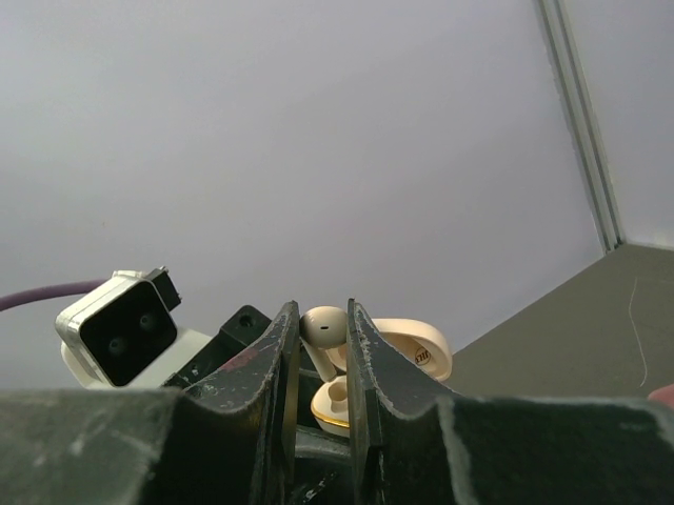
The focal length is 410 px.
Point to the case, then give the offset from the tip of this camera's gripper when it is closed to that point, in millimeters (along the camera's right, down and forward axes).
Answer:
(335,408), offset (3, 39, 10)

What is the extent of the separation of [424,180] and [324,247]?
19.3cm

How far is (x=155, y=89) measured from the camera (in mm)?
525

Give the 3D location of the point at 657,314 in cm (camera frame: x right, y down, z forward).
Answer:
(43.3, 7.8, 55.0)

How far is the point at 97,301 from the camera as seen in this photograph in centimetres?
19.3

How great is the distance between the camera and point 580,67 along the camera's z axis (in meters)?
0.677

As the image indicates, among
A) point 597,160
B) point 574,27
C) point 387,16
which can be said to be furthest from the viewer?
point 597,160

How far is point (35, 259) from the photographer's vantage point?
1.702 feet

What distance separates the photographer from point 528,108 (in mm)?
690

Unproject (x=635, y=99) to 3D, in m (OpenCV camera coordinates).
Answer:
(0.459, -0.241, 0.626)

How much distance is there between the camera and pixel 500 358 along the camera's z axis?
1.992ft

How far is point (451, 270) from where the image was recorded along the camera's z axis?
69.5 centimetres

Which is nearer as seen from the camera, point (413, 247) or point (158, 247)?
point (158, 247)

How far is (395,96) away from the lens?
2.032ft

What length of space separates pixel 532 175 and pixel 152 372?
0.696 m

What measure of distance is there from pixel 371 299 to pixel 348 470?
20.01 inches

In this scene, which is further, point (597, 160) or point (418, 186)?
point (597, 160)

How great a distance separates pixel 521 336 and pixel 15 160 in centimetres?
72.8
